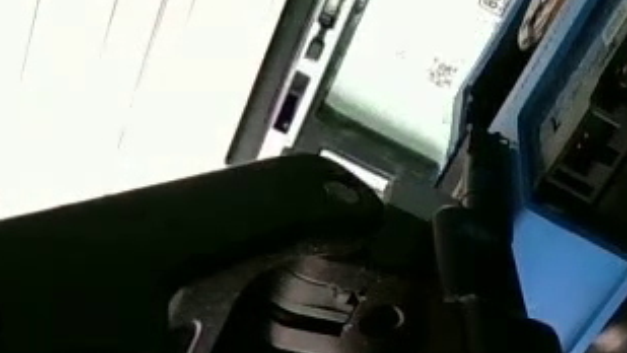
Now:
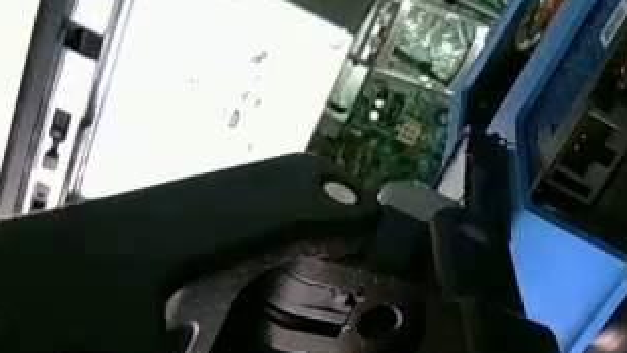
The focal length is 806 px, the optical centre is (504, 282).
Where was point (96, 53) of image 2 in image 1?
out of view
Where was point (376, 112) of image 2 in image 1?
hidden
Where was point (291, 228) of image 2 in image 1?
on the gripper
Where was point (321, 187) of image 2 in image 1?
on the gripper
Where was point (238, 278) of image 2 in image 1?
on the gripper
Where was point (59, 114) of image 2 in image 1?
out of view
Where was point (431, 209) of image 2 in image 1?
on the gripper
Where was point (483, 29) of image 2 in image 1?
out of view
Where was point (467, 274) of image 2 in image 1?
on the gripper
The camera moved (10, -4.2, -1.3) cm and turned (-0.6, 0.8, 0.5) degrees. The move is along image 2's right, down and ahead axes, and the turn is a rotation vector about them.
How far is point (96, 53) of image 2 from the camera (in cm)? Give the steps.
Same point in image 1: out of view, so can't triangulate
Depth ~ 28.9 cm
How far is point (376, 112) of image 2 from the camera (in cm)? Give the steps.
Same point in image 1: hidden, so can't triangulate
Depth ~ 44.4 cm
